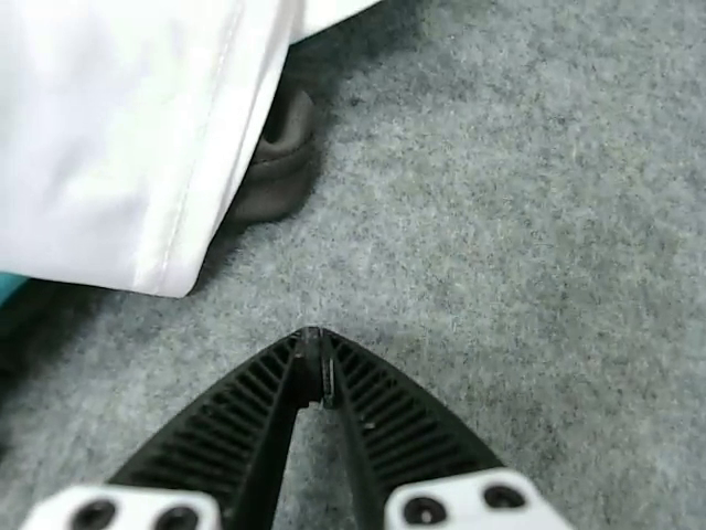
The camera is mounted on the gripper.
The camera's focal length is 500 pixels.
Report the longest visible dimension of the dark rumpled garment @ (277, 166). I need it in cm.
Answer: Best guess, 4.1 centimetres.
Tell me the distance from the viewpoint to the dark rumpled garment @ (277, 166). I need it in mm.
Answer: It's roughly 146 millimetres from the lens.
